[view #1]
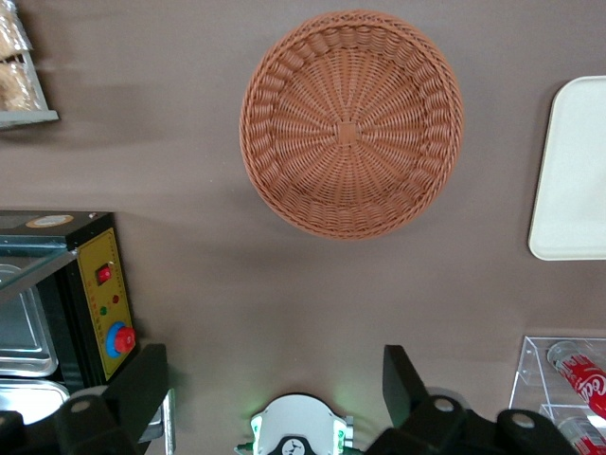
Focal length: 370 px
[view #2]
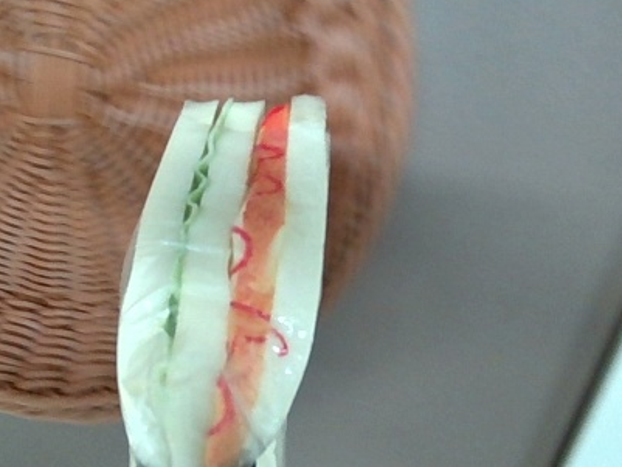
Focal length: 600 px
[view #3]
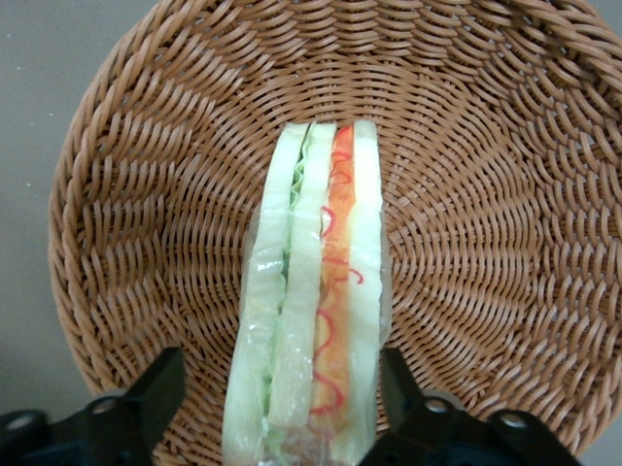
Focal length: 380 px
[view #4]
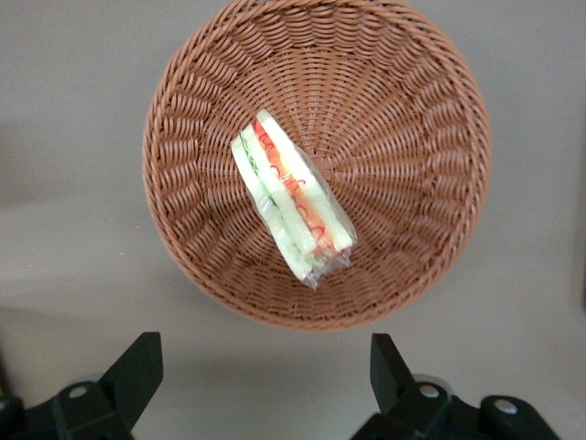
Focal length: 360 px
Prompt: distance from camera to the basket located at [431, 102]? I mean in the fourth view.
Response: Roughly 12.0 in from the viewpoint.

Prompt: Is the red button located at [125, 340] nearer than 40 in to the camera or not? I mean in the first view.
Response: Yes.

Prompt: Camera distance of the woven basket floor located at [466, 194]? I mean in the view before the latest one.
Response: The woven basket floor located at [466, 194] sits about 8.3 in away.

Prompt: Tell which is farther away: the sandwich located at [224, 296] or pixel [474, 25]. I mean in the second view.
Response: It's pixel [474, 25].

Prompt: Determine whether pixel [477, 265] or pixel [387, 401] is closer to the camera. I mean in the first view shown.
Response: Pixel [387, 401] is closer to the camera.

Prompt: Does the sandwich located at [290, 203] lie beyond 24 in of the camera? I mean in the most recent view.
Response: No.

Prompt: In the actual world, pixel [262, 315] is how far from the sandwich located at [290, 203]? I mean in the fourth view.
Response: 5.0 in or so.

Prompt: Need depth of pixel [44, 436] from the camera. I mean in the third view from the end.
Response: Somewhere near 12.8 in.

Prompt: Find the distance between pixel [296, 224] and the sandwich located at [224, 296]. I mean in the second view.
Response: approx 1.2 in

